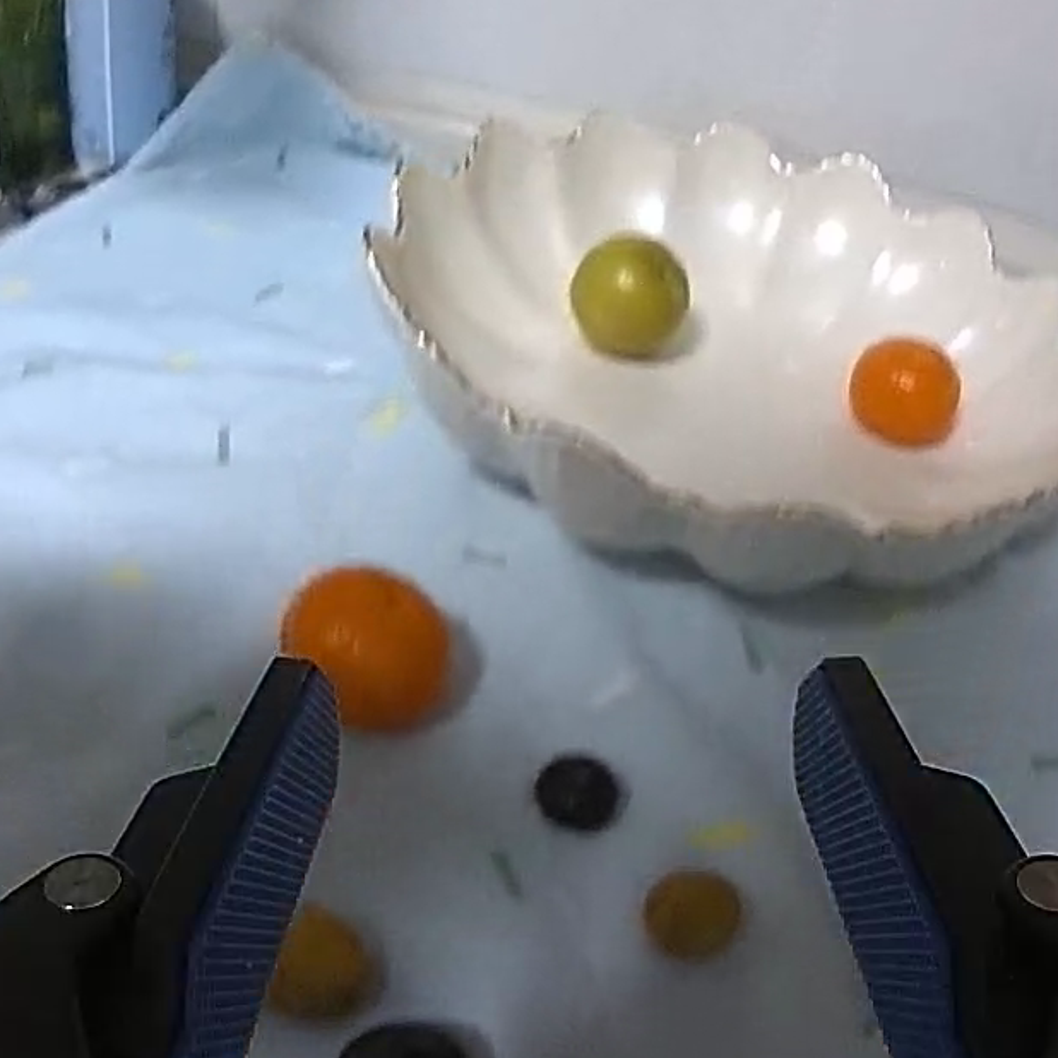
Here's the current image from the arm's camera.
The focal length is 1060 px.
<question>A cursor meant for the small orange fruit @ 904,389 was placed on the green fruit @ 630,295 by mistake. Which direction, as seen in this photo, corrects it: left or right?</question>
<answer>Right</answer>
<question>If the small orange fruit @ 904,389 is nudged a bit to the right in the camera view, does the horizontal gap between it and the green fruit @ 630,295 shrink?</question>
<answer>No</answer>
